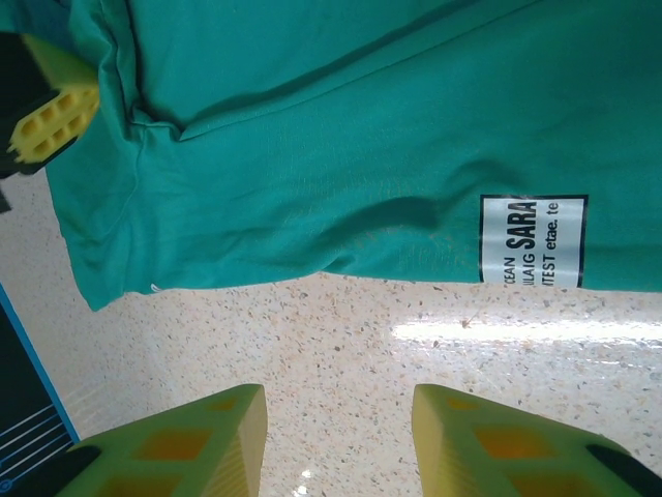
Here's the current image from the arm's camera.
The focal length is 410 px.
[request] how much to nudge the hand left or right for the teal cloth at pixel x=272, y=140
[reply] left: 3.2 centimeters
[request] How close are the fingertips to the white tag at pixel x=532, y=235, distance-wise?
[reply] 10.2 centimeters
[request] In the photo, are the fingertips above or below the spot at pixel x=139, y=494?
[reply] above
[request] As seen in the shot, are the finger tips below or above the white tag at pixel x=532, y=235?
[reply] below
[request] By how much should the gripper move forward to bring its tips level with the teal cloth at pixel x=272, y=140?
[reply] 13.8 centimeters
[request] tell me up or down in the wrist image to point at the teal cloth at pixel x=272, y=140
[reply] up
